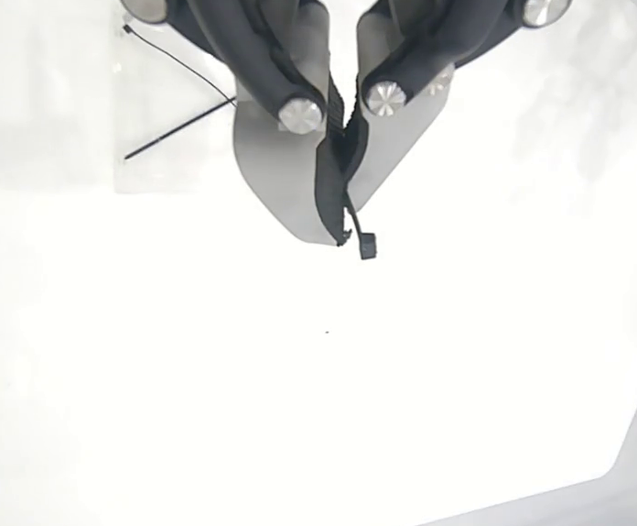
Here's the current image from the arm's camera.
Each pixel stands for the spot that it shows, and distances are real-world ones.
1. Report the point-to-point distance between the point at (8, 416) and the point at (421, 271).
Just about 0.302 m.
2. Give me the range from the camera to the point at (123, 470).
Close to 0.313 m.
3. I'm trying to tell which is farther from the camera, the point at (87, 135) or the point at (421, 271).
The farther one is the point at (421, 271).
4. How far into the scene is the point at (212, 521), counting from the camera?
About 0.361 m.
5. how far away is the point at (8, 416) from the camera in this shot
I'd estimate 0.270 m.
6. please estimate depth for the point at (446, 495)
Somewhere near 0.486 m.
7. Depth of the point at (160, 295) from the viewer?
It's 0.283 m away.
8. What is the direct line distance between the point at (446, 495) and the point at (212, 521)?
Roughly 0.261 m in a straight line.
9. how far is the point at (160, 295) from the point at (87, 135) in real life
Somewhere around 0.109 m.
